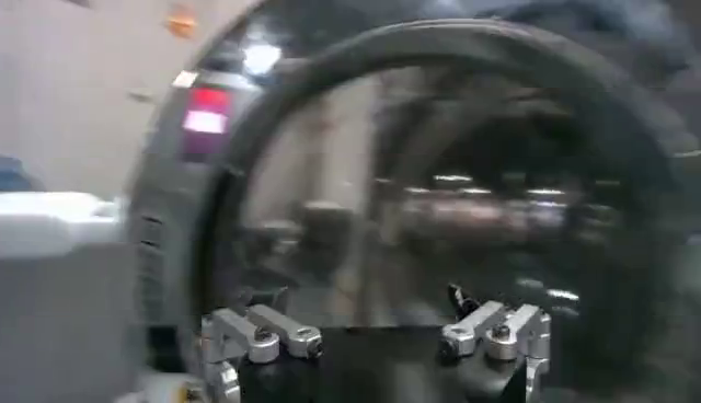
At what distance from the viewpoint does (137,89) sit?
117.63 inches

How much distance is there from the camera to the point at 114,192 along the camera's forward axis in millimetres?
2965

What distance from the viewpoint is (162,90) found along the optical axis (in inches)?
121.25

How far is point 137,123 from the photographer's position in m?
3.019
